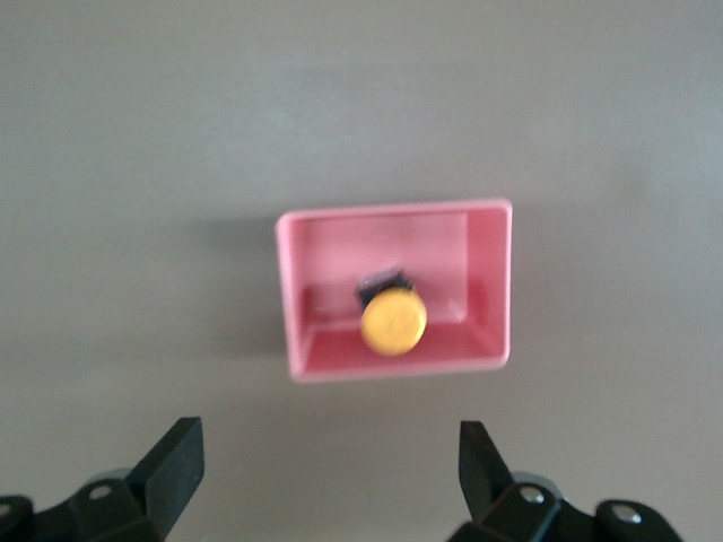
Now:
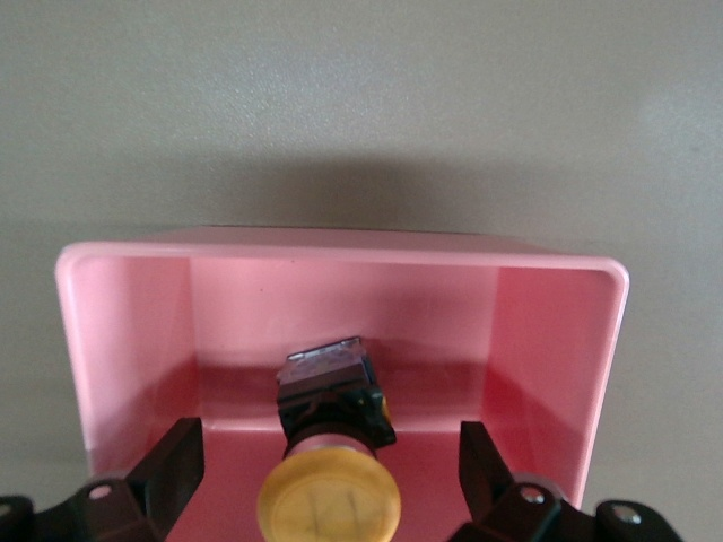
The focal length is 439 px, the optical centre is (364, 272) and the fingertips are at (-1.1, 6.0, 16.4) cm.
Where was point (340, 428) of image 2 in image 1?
[396, 288]
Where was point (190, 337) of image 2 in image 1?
[307, 274]
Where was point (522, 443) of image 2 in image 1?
[485, 312]
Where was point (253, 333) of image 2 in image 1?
[339, 270]
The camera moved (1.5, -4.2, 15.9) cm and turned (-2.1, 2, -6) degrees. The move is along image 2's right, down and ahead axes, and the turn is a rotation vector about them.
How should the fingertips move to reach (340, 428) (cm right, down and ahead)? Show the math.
Match in image 1: (396, 288)
Lens distortion: small
Corrected for the turn = (396, 288) rotated by (2.1, -2, 6) degrees = (380, 274)
Disparity in y = 274 - 428 = -154 px
Pixels from centre = 274 - 272 = 2 px
Depth = (focal length * move down - pixels from centre * move ahead) / disparity = (439 * (-4.2) - 2 * 15.9) / (-154) = (-1843.8 - 31.8) / (-154) = -1875.6 / (-154) = 12.2 cm
Right of the camera = (x - centre x) * depth / focal length = (340 - 364) * 12.2 / 439 = -0.7 cm
Down from the camera = (y - centre y) * depth / focal length = (428 - 272) * 12.2 / 439 = 4.3 cm
Offset = (right, down, depth) - fingertips = (-0.7, 4.3, 12.2) - (-1.1, 6.0, 16.4) = (0.4, -1.7, -4.2) cm
Would closing now pinch that exact spot? no
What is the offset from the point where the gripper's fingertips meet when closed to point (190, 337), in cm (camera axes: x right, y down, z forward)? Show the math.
Match in image 1: (307, 274)
Lens distortion: small
Corrected for the turn = (307, 274) rotated by (2.1, -2, 6) degrees = (292, 251)
Disparity in x = 292 - 190 = 102 px
Pixels from centre = 292 - 364 = -72 px
Depth = (focal length * move right - pixels from centre * move ahead) / disparity = (439 * 1.5 - (-72) * 15.9) / 102 = (658.5 - (-1144.8)) / 102 = 1803.3 / 102 = 17.7 cm
Right of the camera = (x - centre x) * depth / focal length = (190 - 364) * 17.7 / 439 = -7.0 cm
Down from the camera = (y - centre y) * depth / focal length = (337 - 272) * 17.7 / 439 = 2.6 cm
Offset = (right, down, depth) - fingertips = (-7.0, 2.6, 17.7) - (-1.1, 6.0, 16.4) = (-5.9, -3.4, 1.3) cm
Would closing now pinch that exact spot? no
